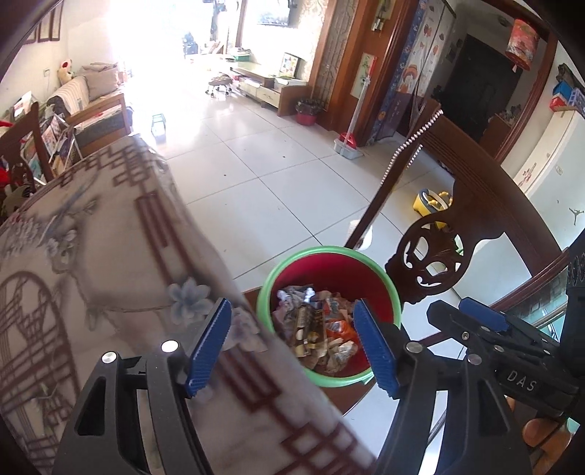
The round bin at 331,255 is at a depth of 41 cm.
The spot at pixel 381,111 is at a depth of 177 cm.
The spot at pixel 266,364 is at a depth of 21 cm.
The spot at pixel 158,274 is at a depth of 24 cm.
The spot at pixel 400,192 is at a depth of 173 cm.
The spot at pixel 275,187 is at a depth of 146 cm.
